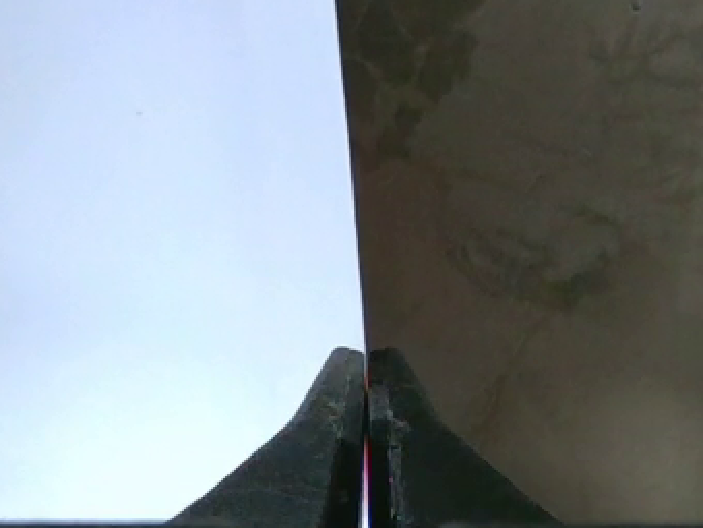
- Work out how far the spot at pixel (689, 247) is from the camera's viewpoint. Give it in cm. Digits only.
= 20.1
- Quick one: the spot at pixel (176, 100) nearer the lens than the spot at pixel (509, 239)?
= No.
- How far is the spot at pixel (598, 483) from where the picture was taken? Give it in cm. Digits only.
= 21.3
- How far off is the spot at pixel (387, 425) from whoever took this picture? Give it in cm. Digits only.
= 10.5
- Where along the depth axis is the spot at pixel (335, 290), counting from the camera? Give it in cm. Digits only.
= 24.9
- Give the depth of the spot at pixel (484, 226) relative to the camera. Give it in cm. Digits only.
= 23.0
